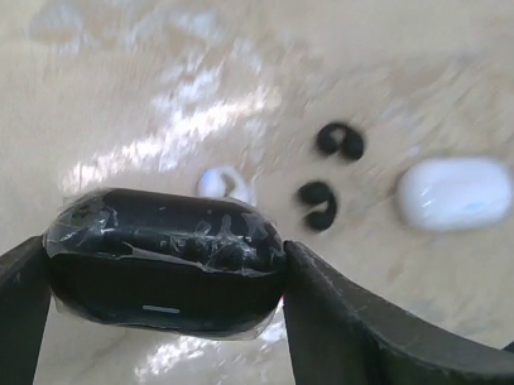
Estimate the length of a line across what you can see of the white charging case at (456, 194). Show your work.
True size ≈ 3.8 cm
Edges: (455, 158), (458, 229)
Size in pixels = sqrt((458 - 455)^2 + (229 - 158)^2) = 71 px
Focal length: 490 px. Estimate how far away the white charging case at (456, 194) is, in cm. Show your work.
Distance from the camera = focal length * true size / size in pixels = 490 * 3.8 / 71 = 26.2 cm
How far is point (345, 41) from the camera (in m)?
0.29
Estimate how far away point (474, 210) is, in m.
0.26
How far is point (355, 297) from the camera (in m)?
0.10
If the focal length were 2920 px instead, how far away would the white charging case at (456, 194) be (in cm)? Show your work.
Distance from the camera = focal length * true size / size in pixels = 2920 * 3.8 / 71 = 156.3 cm
